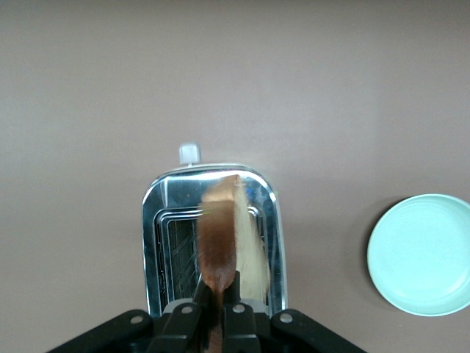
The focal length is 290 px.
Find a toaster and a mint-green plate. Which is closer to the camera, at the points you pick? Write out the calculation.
Toaster: at (156, 243), depth ≈ 30.4 cm
Mint-green plate: at (422, 254), depth ≈ 46.8 cm
Comparison: 30.4 < 46.8
Closer to the camera: toaster
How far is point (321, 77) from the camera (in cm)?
47.1
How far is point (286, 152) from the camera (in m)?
0.48
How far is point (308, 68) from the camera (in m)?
0.47
